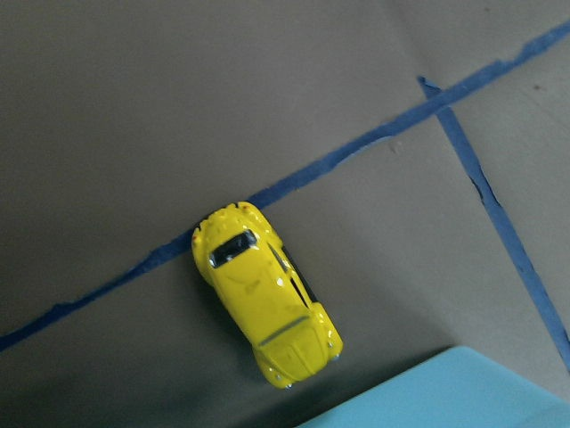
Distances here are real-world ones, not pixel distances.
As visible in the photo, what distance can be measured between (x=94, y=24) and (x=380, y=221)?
20.3 cm

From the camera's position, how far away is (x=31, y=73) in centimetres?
23.6

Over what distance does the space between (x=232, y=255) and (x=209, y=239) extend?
0.061 feet

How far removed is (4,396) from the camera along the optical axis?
24.3 centimetres

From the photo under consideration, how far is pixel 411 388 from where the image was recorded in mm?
224

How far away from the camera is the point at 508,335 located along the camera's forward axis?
0.848 ft

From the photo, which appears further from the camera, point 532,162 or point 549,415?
point 532,162

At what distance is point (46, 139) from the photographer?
0.782ft

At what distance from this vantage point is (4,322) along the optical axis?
0.242 m

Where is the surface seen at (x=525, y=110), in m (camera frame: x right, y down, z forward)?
(0.147, -0.063, 0.252)

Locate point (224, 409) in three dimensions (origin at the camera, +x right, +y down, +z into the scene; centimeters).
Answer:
(-3.7, 12.0, 25.0)

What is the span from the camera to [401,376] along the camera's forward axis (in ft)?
0.792

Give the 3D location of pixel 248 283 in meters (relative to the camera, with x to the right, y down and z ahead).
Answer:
(-0.019, 0.036, 0.208)

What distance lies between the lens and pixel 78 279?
0.797 ft

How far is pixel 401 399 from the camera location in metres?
0.218

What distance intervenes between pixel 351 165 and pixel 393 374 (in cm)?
13.1

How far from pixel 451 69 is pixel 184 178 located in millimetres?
173

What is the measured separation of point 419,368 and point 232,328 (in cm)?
11.3

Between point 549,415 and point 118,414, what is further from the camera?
point 118,414

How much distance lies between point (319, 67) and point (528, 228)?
0.535ft
